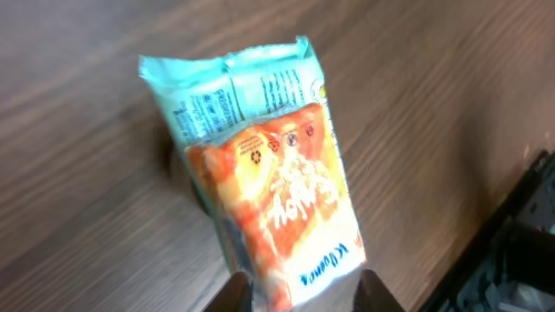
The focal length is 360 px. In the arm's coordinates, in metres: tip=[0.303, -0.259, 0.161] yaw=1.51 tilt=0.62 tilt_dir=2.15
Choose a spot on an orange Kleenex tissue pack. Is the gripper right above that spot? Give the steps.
Orange Kleenex tissue pack: pixel (265, 163)
Spot straight below the gripper: (232, 241)
Gap right in the image ≈ 0.009 m
Gap up in the image ≈ 0.030 m
Image right, in the arm's axes = (cos(yaw), sin(yaw)) = (cos(1.51), sin(1.51)) = (0.061, 0.998)
Image up, in the arm's axes = (-sin(yaw), cos(yaw)) = (-0.998, 0.061)
Move = gap right × image right + gap up × image up = 0.009 × (0.061, 0.998) + 0.030 × (-0.998, 0.061) = (-0.029, 0.011) m
Target = tip + move = (0.303, -0.259) + (-0.029, 0.011) = (0.274, -0.248) m
Distance to move = √((-0.029)² + 0.011²) = 0.031 m
Lined up (within 0.02 m)? 0.031 ≥ 0.02, so no
